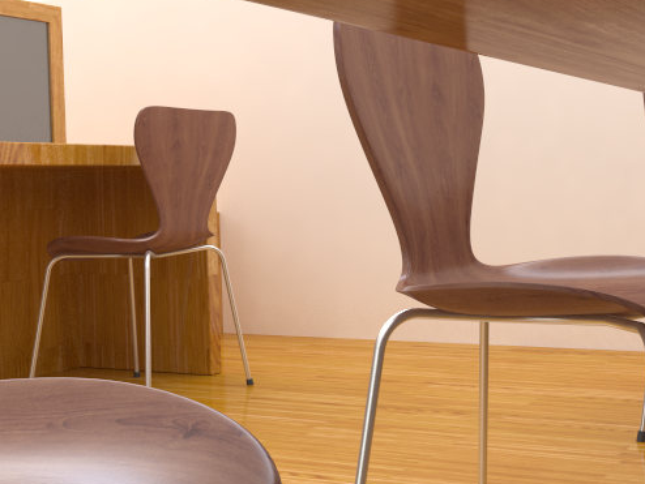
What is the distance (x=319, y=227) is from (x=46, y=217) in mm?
951

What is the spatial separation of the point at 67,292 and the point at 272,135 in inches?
37.2

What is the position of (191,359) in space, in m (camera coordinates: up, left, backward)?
(-0.31, 0.35, -3.12)

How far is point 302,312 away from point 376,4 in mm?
3465

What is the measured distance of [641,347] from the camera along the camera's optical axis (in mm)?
3282

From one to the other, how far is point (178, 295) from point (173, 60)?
1.20m

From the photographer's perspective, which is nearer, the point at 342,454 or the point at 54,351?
the point at 342,454

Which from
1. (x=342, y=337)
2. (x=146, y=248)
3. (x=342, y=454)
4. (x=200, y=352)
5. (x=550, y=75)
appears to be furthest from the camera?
(x=342, y=337)

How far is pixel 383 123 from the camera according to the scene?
1.27m

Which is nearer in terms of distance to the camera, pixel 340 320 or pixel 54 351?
pixel 54 351

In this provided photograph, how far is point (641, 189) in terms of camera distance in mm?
3256

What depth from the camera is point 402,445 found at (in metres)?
2.20

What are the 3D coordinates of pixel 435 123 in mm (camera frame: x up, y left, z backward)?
(144, -137, -1402)

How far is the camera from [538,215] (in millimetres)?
3412

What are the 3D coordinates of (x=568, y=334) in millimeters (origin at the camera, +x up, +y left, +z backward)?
(-273, -725, -3388)

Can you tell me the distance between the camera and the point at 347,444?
223 centimetres

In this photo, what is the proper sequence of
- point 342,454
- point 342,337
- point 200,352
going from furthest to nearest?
point 342,337 → point 200,352 → point 342,454

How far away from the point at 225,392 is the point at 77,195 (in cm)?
81

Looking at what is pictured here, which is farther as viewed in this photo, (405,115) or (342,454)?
(342,454)

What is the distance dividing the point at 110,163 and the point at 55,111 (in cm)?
63

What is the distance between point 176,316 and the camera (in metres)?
3.14

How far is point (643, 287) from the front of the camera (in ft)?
4.39

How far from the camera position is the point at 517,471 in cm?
197
